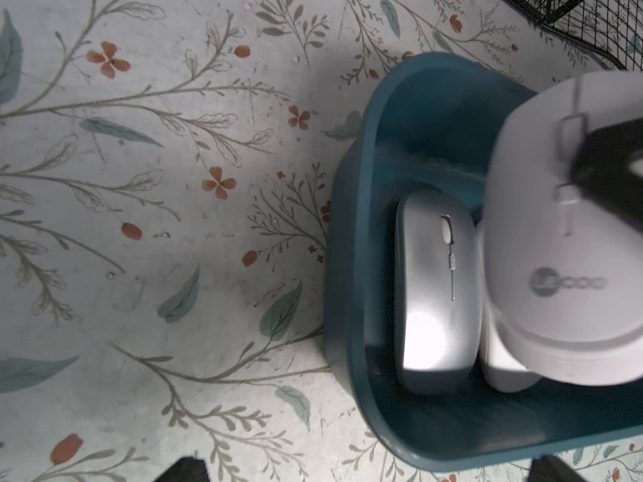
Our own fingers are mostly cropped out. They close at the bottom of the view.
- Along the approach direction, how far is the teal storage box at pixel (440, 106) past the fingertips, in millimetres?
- 126 millimetres
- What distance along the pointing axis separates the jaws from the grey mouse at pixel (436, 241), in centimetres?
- 11.4 centimetres
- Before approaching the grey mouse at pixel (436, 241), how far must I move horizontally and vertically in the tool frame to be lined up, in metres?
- Right 0.041 metres, up 0.021 metres
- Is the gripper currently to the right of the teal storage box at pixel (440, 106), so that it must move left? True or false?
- False
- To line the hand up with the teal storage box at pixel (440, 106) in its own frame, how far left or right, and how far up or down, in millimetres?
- Right 39 millimetres, up 84 millimetres
